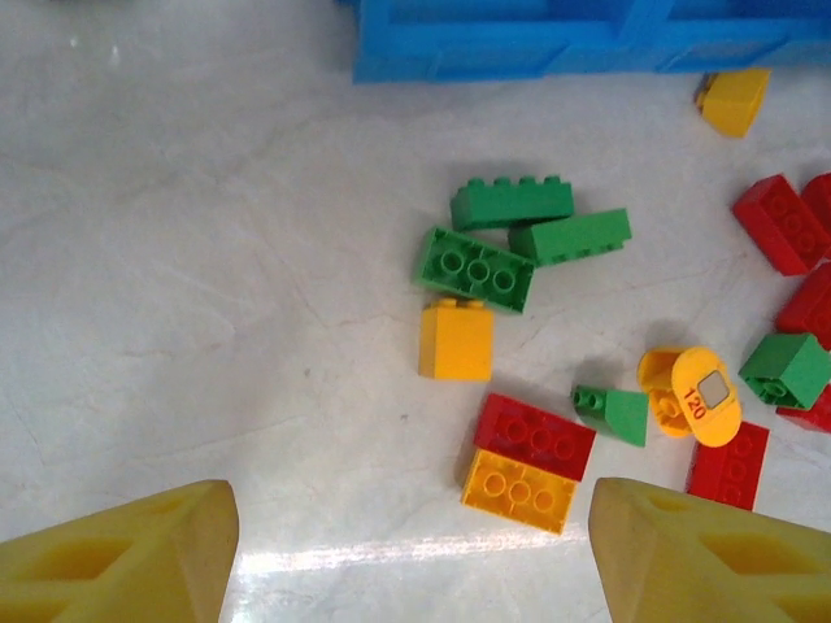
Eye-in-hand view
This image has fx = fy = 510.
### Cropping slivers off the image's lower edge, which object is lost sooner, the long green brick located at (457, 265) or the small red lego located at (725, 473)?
The small red lego.

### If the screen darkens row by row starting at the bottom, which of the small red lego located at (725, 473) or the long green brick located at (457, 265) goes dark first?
The small red lego.

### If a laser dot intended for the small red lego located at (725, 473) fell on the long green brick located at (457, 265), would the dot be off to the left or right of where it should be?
Left.

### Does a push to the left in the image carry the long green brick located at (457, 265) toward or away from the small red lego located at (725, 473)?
Away from.

